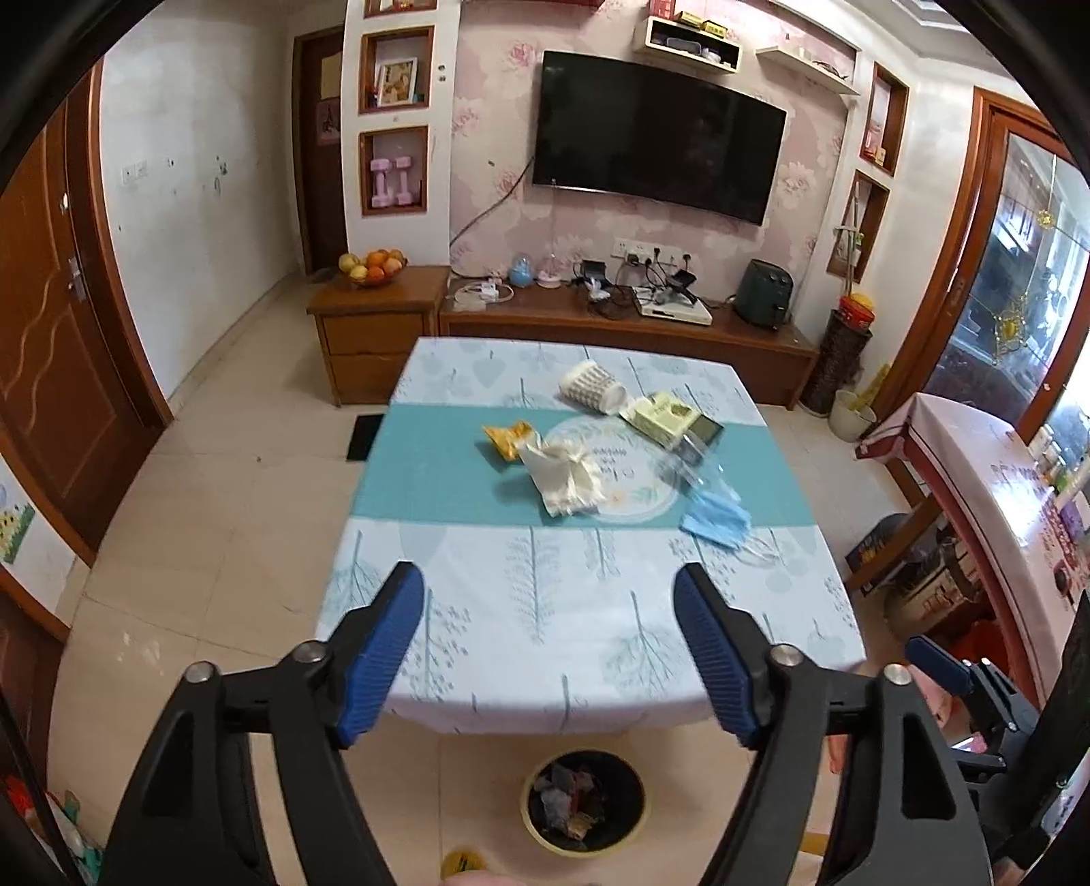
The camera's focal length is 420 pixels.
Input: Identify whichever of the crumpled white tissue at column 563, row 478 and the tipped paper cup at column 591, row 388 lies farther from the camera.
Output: tipped paper cup
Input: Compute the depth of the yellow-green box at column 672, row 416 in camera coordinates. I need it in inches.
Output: 25.1
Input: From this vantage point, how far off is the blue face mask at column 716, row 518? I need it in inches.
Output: 20.2
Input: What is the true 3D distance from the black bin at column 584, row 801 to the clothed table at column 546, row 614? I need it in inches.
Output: 25.4
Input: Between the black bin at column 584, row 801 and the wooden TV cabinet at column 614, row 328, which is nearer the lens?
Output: black bin
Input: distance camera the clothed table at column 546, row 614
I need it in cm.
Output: 42.6
